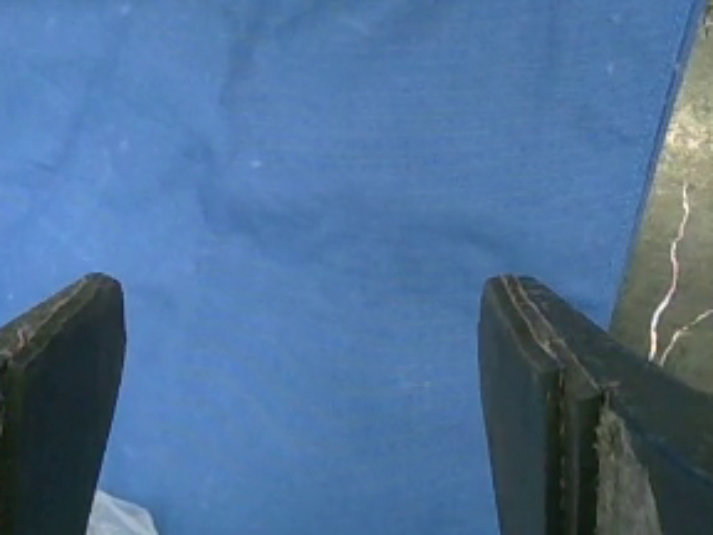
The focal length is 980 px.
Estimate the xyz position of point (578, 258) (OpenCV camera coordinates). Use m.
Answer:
(0.054, -0.002, 0.239)

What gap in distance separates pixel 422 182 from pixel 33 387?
155 millimetres

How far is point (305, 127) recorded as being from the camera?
252 mm

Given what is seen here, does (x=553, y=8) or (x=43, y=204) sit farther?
(x=43, y=204)

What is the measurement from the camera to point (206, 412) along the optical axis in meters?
0.259

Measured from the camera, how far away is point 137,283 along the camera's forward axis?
26.2 centimetres

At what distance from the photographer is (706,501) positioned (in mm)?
64

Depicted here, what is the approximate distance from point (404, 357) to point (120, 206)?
0.087 m

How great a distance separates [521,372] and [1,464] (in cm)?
5.9

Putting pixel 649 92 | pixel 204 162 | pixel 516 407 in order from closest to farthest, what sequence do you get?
pixel 516 407 < pixel 649 92 < pixel 204 162

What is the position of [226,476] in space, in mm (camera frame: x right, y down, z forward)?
(-34, 54, 258)

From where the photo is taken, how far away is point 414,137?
246mm

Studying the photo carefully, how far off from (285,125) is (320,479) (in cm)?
9.1

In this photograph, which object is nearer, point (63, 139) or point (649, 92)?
point (649, 92)

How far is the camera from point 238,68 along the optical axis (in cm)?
25.5

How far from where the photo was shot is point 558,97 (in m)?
0.239

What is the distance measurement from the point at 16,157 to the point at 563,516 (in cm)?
21.1

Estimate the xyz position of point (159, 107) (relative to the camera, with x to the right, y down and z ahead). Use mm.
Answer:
(-53, -43, 259)

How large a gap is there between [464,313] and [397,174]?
0.127 ft

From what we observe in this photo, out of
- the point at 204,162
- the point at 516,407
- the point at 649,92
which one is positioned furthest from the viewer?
the point at 204,162

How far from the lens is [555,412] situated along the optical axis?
102 mm

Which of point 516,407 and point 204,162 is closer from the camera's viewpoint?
point 516,407

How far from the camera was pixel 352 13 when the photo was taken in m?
0.248
